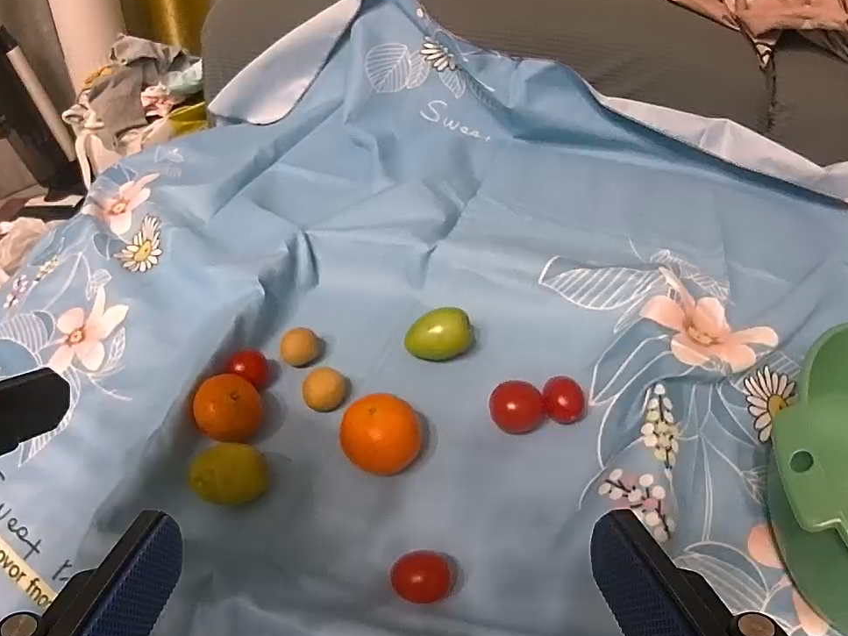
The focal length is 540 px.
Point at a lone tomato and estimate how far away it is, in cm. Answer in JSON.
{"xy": [421, 576], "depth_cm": 23.9}
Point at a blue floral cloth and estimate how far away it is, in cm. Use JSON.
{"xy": [481, 219], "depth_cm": 44.7}
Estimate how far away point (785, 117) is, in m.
0.45
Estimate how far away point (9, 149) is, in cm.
138.7
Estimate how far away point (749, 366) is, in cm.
30.1
